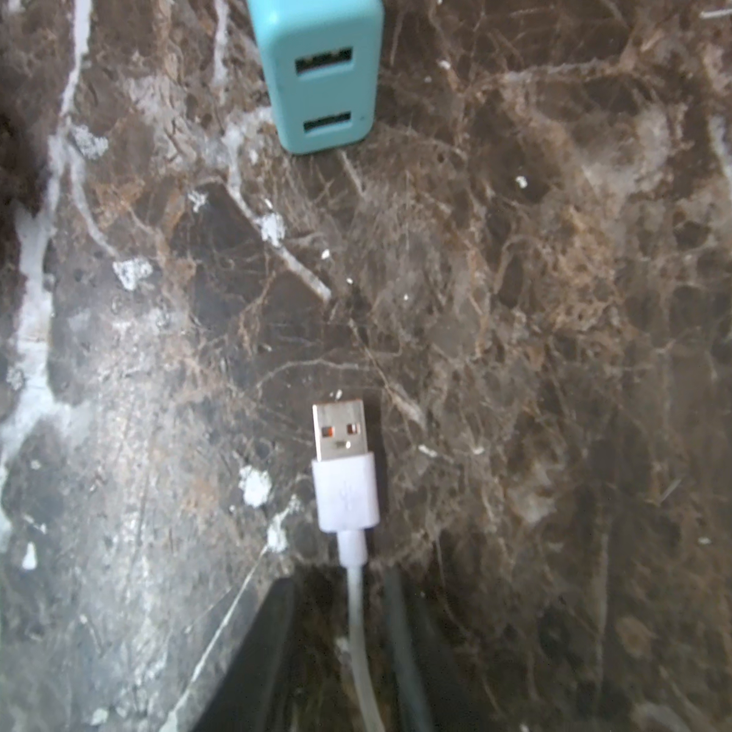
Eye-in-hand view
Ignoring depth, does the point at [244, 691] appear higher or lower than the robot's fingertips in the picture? lower
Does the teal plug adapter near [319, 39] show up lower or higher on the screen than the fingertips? higher
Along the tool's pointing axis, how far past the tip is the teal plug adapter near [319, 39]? 4.0cm
